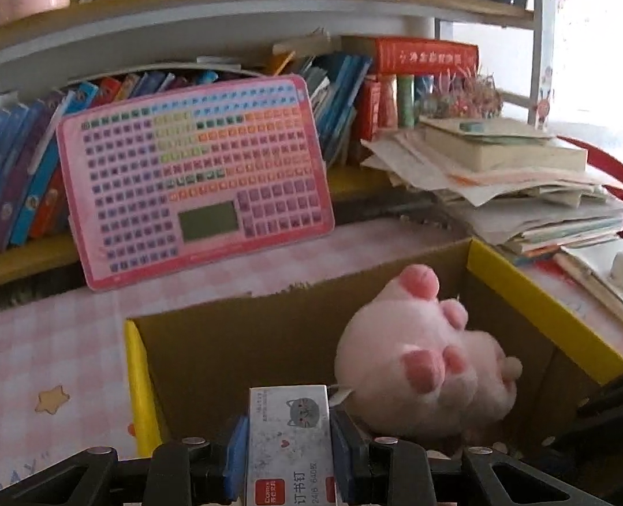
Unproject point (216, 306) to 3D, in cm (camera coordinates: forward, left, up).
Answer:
(23.9, 5.4, -3.0)

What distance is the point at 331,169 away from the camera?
66.3cm

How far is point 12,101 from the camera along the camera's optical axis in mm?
521

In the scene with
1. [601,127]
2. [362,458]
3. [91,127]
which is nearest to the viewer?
[362,458]

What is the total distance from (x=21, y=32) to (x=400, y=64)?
54.7 centimetres

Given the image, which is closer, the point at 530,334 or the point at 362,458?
the point at 362,458

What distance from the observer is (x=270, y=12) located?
0.641 m

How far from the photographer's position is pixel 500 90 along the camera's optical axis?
0.709 metres

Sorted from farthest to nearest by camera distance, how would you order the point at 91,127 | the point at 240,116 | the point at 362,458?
the point at 240,116 → the point at 91,127 → the point at 362,458

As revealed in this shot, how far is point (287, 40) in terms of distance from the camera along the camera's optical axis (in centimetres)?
62.4

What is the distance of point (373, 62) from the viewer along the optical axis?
2.102 ft

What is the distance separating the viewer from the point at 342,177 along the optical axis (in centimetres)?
64.0

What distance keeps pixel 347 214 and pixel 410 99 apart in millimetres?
247

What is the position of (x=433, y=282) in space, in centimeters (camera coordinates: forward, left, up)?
(23.2, -6.7, -1.5)

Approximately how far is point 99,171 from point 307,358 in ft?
1.132

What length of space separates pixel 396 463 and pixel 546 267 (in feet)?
1.628

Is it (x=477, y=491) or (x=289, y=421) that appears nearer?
(x=477, y=491)

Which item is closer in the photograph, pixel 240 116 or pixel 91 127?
pixel 91 127

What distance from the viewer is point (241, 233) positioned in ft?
1.714

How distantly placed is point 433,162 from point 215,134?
27.8 cm

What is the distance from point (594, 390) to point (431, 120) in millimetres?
513

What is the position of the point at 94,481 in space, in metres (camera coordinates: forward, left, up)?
(0.069, 0.044, -0.044)

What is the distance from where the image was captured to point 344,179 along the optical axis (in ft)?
2.075
